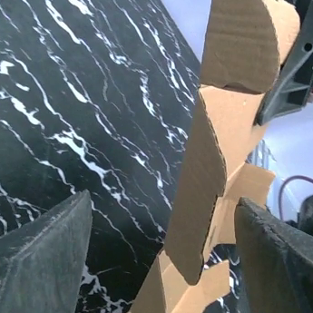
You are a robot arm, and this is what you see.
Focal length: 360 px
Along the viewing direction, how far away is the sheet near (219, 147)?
139 millimetres
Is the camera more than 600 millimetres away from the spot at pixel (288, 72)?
No
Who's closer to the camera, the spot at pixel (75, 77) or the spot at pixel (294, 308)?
The spot at pixel (294, 308)
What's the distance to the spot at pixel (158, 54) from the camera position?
537 millimetres
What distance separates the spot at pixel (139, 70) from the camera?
476 millimetres
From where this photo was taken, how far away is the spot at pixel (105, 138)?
369 millimetres
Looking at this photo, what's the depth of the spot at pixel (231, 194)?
342 millimetres
